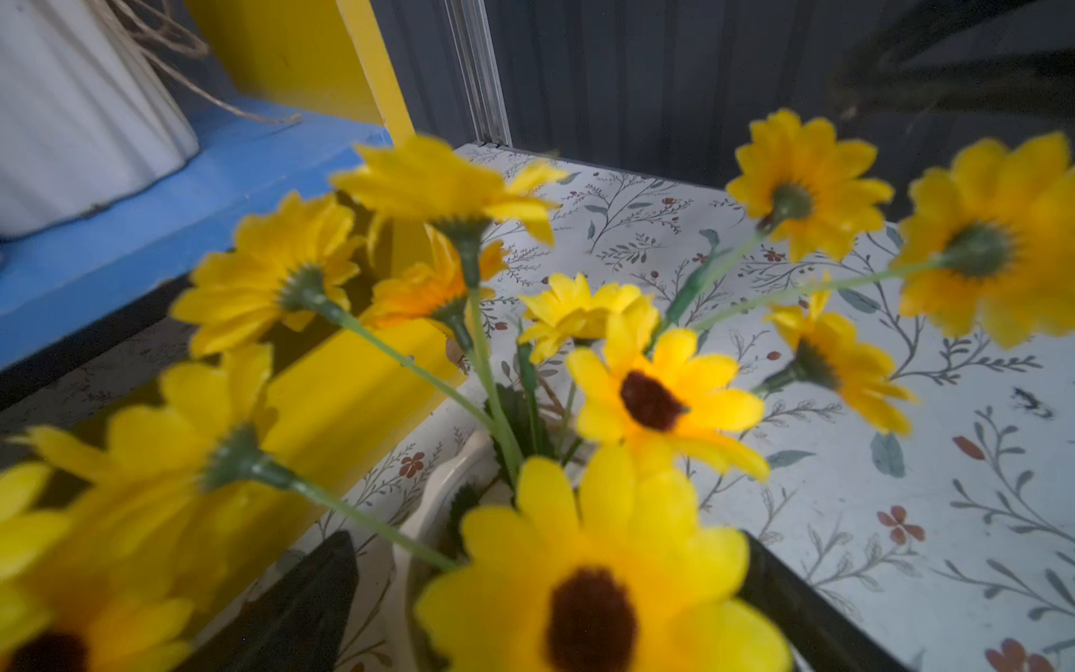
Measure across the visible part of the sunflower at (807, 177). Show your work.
Physical size ≈ 4.0 cm
Edges: (753, 122), (861, 232)
Size in the image = √((861 − 753)² + (232 − 122)²) = 154 px
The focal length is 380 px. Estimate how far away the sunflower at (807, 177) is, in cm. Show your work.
Distance from the camera = focal length × physical size ÷ size in the image = 380 × 4.0 ÷ 154 = 9.9 cm
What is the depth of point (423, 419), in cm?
22.7
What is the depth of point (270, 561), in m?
0.184
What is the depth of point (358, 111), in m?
0.159
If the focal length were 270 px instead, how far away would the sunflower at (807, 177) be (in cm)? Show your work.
Distance from the camera = focal length × physical size ÷ size in the image = 270 × 4.0 ÷ 154 = 7.0 cm
